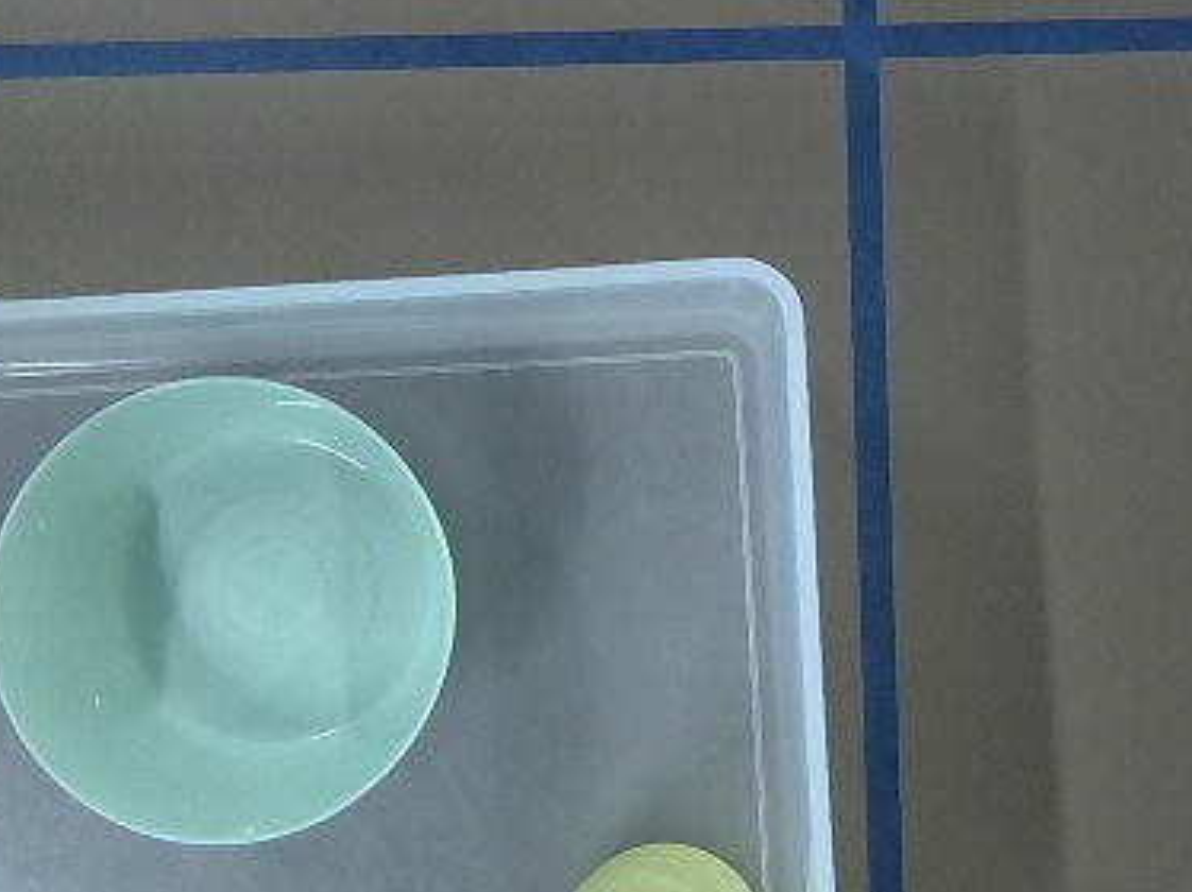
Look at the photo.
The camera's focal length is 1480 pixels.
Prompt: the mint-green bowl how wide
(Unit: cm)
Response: Maybe 12.0 cm.

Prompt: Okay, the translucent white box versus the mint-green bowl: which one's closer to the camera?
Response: It's the translucent white box.

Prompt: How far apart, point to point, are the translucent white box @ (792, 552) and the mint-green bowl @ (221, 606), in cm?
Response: ~18.4 cm

